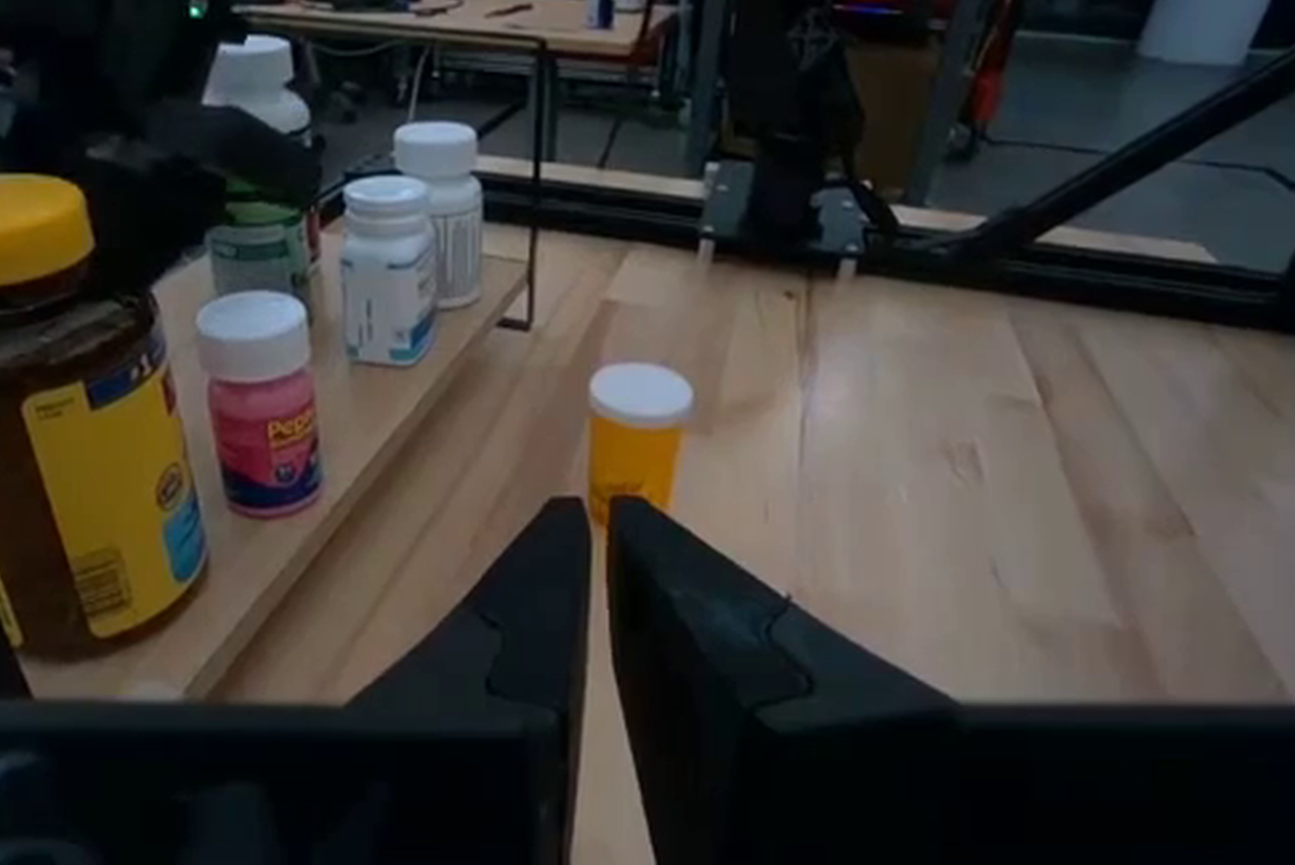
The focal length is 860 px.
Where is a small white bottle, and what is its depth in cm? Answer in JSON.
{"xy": [432, 145], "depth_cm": 44.0}
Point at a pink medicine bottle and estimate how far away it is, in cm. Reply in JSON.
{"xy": [253, 342], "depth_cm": 28.8}
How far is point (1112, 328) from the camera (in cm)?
60.2
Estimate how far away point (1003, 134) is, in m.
3.545
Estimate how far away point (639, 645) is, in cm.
8.8
